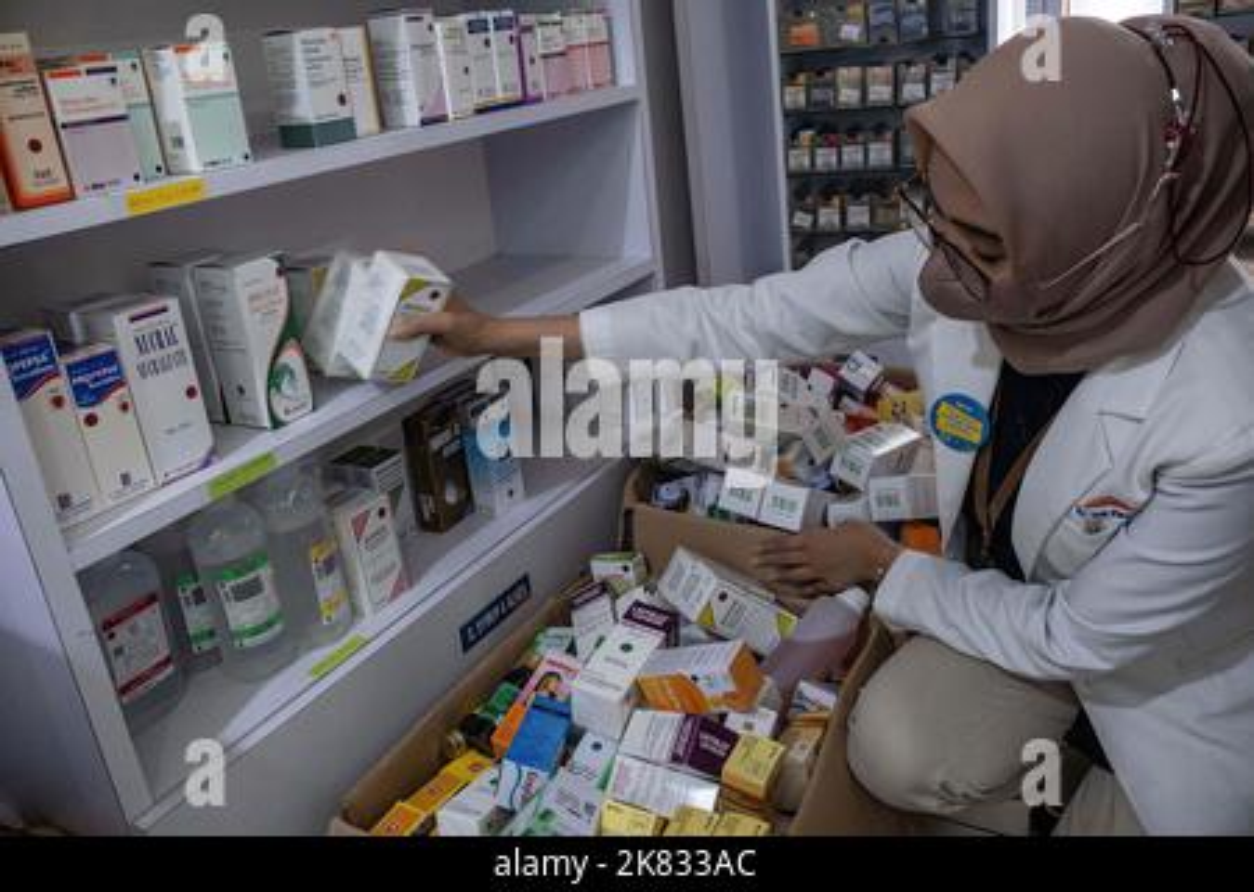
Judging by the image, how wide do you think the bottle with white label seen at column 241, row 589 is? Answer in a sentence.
The width across the bottle with white label seen at column 241, row 589 works out to 0.06 m.
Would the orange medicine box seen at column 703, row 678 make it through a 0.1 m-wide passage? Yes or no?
Yes
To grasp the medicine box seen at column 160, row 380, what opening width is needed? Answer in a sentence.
Side to side, the width of the medicine box seen at column 160, row 380 is about 0.05 m.
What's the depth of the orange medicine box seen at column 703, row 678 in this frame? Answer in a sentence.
By my estimate, the orange medicine box seen at column 703, row 678 is 1.43 m from the camera.
